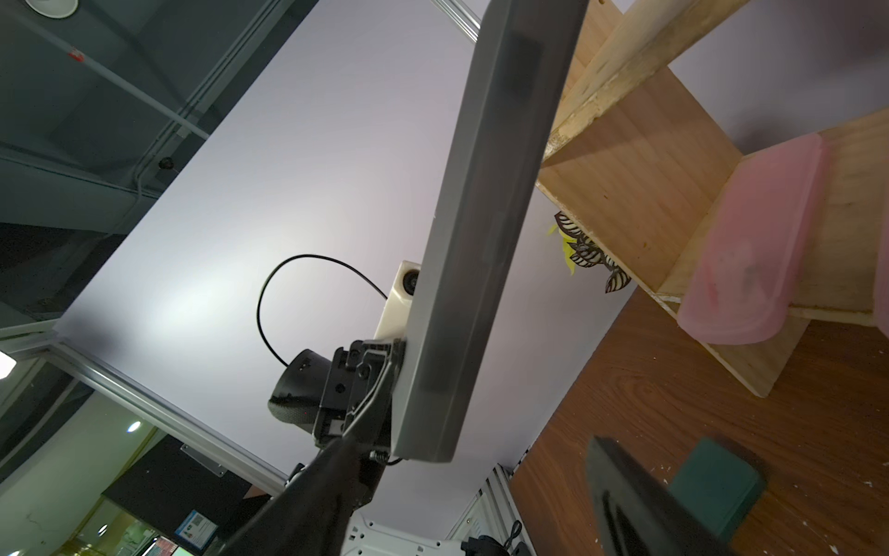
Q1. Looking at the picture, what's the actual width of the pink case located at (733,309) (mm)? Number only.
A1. 86

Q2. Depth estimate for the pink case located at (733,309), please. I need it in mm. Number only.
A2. 249

